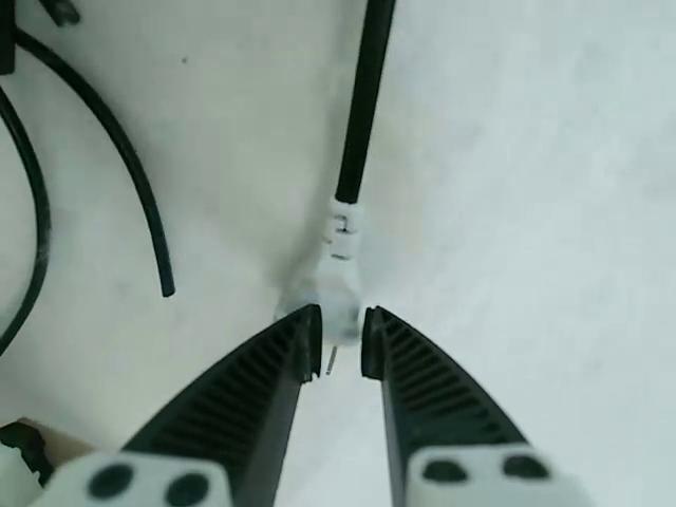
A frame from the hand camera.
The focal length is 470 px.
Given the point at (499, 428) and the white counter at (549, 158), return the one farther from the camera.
It would be the white counter at (549, 158).
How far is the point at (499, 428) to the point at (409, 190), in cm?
Looks like 5.5 cm.
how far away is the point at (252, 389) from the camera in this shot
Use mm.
Looks like 97 mm.
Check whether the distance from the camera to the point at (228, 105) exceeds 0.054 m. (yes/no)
yes
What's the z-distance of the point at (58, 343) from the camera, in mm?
Estimated at 154 mm.
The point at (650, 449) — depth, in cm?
Close to 14.8 cm.
